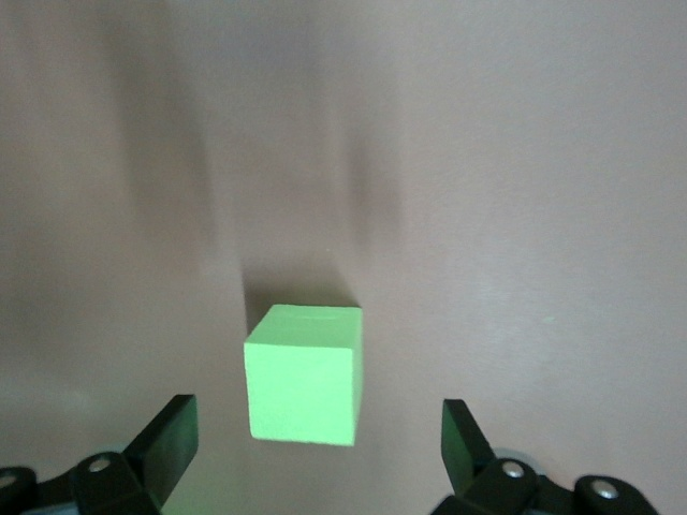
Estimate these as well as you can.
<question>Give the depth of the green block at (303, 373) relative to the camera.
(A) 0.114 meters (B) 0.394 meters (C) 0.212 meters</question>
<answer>C</answer>
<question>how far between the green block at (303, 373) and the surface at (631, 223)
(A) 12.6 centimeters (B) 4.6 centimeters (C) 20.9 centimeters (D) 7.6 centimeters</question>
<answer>C</answer>
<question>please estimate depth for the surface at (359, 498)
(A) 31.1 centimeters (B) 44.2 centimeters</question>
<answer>A</answer>
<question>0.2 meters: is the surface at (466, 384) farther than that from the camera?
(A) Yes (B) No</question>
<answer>A</answer>
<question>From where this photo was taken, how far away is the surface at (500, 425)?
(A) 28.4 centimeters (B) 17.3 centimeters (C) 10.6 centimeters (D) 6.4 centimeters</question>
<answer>A</answer>
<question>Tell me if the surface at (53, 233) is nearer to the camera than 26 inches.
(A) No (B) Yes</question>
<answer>B</answer>
